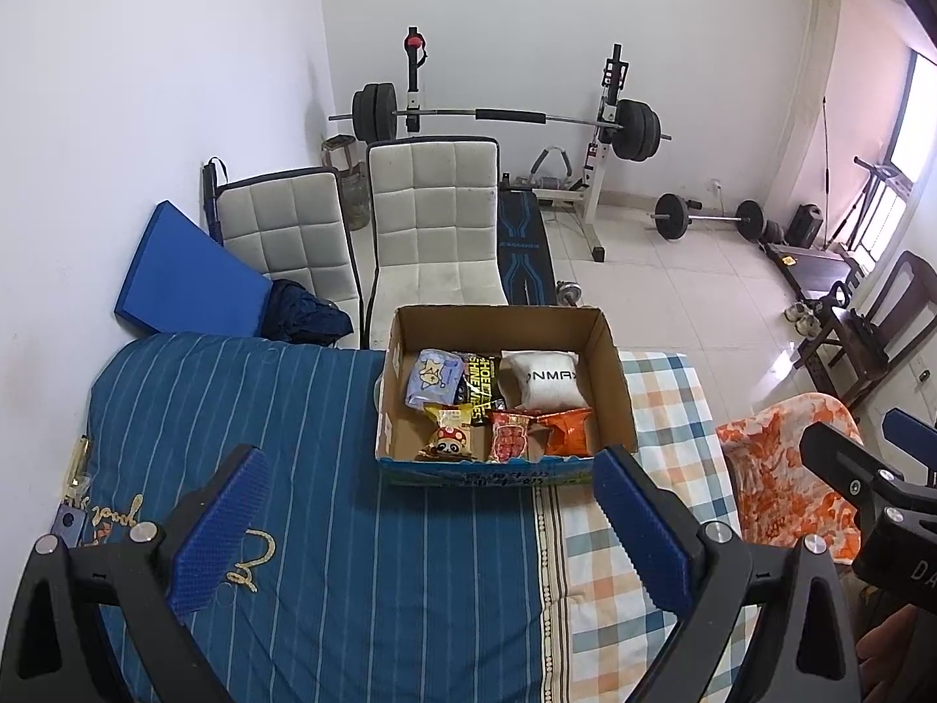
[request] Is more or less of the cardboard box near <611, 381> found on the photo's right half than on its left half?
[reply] more
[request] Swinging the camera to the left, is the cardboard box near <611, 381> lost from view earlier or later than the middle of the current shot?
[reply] earlier
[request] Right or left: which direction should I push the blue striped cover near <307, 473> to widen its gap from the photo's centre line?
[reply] left
